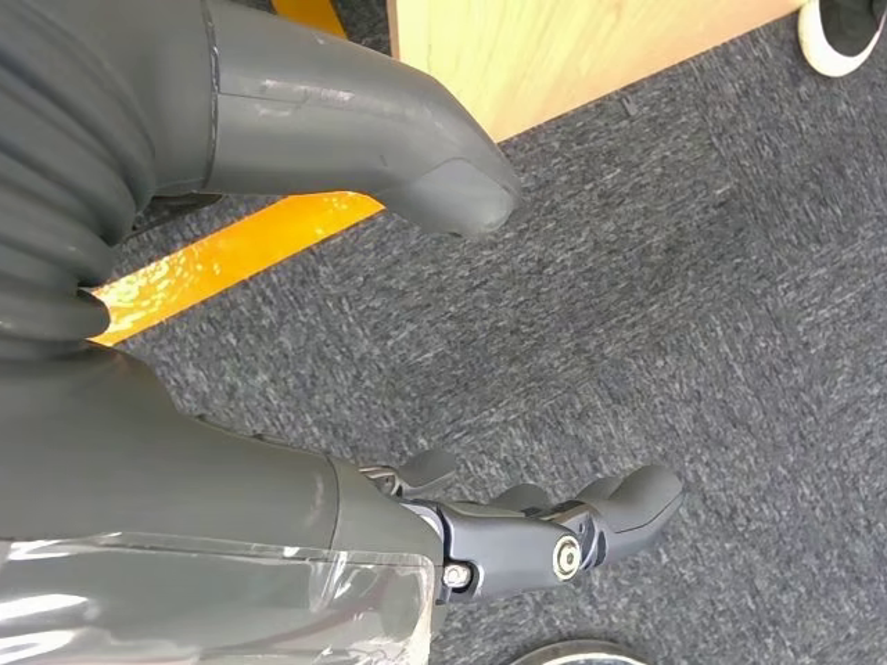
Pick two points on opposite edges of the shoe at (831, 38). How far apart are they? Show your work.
Actual size ≈ 10.1 cm
Edges: (800, 38), (877, 38)
Apparent size = 877 - 800 = 77 px
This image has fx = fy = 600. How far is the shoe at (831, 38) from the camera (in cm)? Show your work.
Distance = focal length · actual size / apparent size = 600 · 10.1 / 77 = 78.7 cm
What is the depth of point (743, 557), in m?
0.82
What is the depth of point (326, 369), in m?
0.72
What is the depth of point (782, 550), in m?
0.83
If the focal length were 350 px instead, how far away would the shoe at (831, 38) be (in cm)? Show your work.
Distance = focal length · actual size / apparent size = 350 · 10.1 / 77 = 45.9 cm
